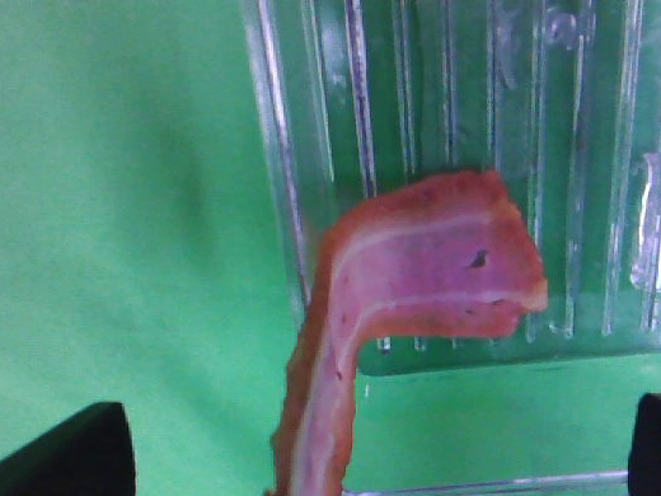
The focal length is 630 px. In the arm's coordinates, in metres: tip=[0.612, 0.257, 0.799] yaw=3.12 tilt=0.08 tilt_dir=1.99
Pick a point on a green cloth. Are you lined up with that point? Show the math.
Green cloth: at (131, 274)
Spot straight below the gripper: (371, 308)
Offset right in the image ≈ -0.066 m
Offset up in the image ≈ 0.006 m
Image right, in the arm's axes = (cos(yaw), sin(yaw)) = (cos(3.12), sin(3.12)) = (-1.000, 0.022)
Image up, in the arm's axes = (-sin(yaw), cos(yaw)) = (-0.022, -1.000)
Move = offset right * image right + offset up * image up = -0.066 * (-1.000, 0.022) + 0.006 * (-0.022, -1.000) = (0.066, -0.007) m
New position = tip + move = (0.612, 0.257) + (0.066, -0.007) = (0.678, 0.250) m
Length of the move = sqrt(0.066^2 + (-0.007)^2) = 0.066 m
Lined up (within 0.02 m)? 0.066 >= 0.02, so no
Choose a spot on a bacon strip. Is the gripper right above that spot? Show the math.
Bacon strip: at (436, 257)
Spot straight below the gripper: (371, 308)
Offset right in the image ≈ 0.018 m
Offset up in the image ≈ 0.012 m
Image right, in the arm's axes = (cos(yaw), sin(yaw)) = (cos(3.12), sin(3.12)) = (-1.000, 0.022)
Image up, in the arm's axes = (-sin(yaw), cos(yaw)) = (-0.022, -1.000)
Move = offset right * image right + offset up * image up = 0.018 * (-1.000, 0.022) + 0.012 * (-0.022, -1.000) = (-0.018, -0.012) m
New position = tip + move = (0.612, 0.257) + (-0.018, -0.012) = (0.594, 0.245) m
Length of the move = sqrt((-0.018)^2 + (-0.012)^2) = 0.022 m
Lined up (within 0.02 m)? 0.022 >= 0.02, so no
